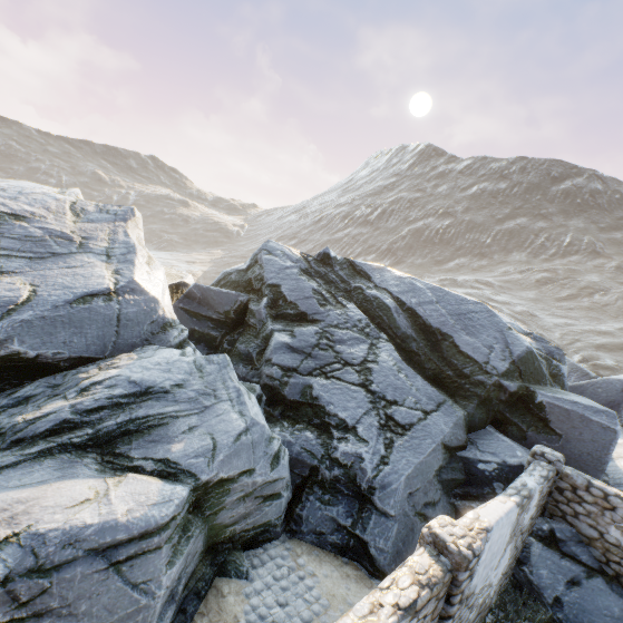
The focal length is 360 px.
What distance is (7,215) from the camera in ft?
38.1

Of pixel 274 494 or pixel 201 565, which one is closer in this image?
pixel 201 565

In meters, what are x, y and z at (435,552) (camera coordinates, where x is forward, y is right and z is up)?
(5.21, 1.80, -3.51)

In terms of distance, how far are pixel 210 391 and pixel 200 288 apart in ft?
24.2

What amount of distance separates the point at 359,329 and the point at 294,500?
19.8 ft

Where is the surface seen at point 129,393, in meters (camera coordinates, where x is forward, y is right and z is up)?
(7.98, -4.13, -1.88)

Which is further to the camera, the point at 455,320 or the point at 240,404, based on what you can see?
the point at 455,320

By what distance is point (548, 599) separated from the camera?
838 centimetres

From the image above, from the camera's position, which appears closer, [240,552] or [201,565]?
[201,565]

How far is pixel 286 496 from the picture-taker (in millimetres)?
8475

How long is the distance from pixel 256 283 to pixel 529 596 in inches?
505

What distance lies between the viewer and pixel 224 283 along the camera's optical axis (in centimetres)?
1850

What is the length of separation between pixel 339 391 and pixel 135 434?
5.43 meters

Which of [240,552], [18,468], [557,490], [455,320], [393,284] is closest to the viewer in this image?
[18,468]

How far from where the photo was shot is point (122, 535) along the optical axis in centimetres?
524

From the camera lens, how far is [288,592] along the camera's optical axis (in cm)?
734

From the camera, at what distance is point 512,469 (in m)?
10.7

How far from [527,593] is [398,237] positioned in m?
76.7

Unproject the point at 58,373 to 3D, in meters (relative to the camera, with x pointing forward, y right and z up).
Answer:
(8.95, -6.48, -1.60)

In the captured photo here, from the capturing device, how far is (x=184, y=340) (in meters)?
11.9

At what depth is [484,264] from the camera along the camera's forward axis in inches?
2740

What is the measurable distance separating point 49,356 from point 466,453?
11935 millimetres

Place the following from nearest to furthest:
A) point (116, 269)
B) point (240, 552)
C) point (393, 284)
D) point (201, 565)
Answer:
point (201, 565) → point (240, 552) → point (116, 269) → point (393, 284)
